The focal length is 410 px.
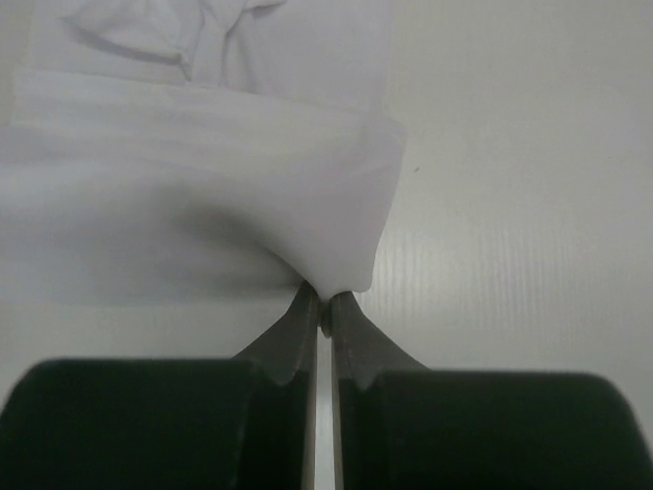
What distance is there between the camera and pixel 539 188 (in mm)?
250

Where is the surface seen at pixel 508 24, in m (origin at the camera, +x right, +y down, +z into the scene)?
(0.115, -0.139, 0.255)

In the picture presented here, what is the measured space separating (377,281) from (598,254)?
14.1 centimetres

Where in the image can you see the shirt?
[180, 203]

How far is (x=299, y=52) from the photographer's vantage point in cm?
24.4

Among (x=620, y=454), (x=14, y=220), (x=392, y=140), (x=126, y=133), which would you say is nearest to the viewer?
(x=620, y=454)

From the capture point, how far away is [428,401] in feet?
0.101

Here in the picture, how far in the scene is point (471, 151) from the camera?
0.815ft

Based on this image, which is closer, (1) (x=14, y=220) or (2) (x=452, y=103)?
(1) (x=14, y=220)

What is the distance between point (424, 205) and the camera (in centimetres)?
24.5

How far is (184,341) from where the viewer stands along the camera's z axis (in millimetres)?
231

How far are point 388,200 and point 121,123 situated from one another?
0.501 ft

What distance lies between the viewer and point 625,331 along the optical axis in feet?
0.823

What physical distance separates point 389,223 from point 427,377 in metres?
0.214

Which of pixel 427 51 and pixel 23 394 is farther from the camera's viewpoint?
pixel 427 51

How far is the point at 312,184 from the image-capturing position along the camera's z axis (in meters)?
0.210

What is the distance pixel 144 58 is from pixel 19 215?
115 mm

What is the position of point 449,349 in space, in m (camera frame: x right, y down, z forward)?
(0.074, 0.062, 0.242)
